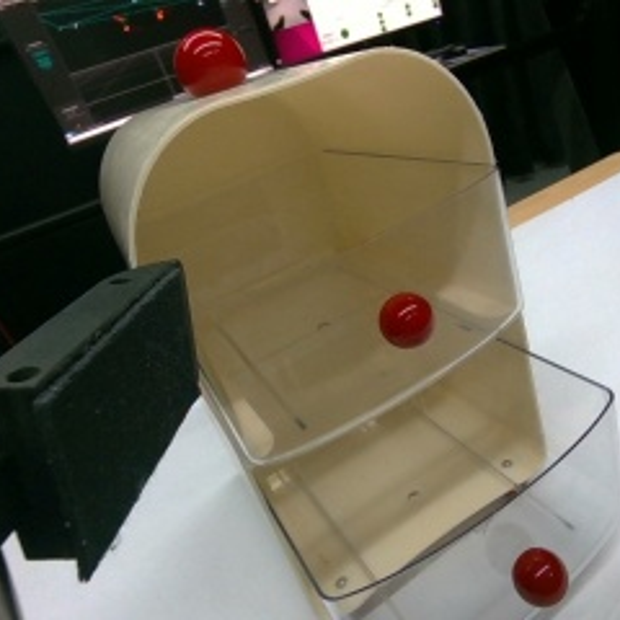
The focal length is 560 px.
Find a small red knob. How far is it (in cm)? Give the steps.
Location: (541, 579)
Edge pixels: (512, 577), (567, 577)
Apparent size = 567 - 512 = 55 px
Actual size ~ 1.7 cm
Distance = focal length * actual size / apparent size = 560 * 1.7 / 55 = 17.3 cm
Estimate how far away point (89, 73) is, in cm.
144.4
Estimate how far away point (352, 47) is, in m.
1.78
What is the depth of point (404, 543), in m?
0.25
